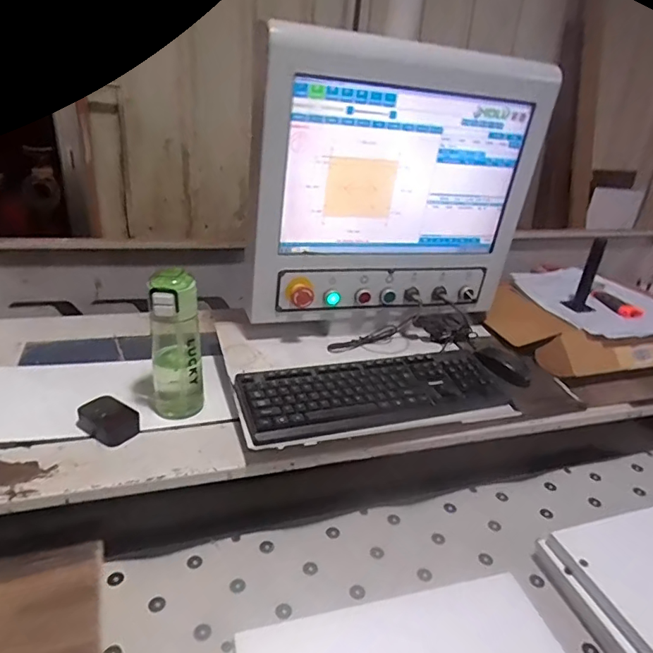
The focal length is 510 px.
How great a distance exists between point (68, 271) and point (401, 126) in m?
0.939

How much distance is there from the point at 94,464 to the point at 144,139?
1380 millimetres

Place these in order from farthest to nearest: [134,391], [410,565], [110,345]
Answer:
1. [110,345]
2. [134,391]
3. [410,565]

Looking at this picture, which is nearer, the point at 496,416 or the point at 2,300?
the point at 496,416

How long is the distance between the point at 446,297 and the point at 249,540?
1.800 feet

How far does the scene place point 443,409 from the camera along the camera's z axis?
0.808 metres

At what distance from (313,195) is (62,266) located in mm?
809

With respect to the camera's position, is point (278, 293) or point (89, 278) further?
point (89, 278)

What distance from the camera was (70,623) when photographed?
1.964 ft

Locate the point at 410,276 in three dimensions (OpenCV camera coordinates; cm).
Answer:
(15.2, -9.0, 92.2)

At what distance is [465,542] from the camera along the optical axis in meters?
0.756

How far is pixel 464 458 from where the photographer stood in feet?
3.928

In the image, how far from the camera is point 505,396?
865mm

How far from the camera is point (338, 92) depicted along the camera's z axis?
72.7 cm

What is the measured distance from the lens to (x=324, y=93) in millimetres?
723

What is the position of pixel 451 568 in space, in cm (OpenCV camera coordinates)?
(17.6, 34.1, 71.5)

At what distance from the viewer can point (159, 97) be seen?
1683 millimetres

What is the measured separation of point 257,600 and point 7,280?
1028 mm

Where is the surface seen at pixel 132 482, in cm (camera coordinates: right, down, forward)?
(-24.9, 20.0, 65.1)

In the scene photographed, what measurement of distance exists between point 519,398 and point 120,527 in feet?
2.360

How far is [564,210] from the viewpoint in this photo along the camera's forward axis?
7.634 ft

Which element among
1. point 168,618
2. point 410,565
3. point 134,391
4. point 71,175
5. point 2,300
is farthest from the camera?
point 71,175

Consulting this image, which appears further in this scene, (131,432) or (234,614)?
(131,432)
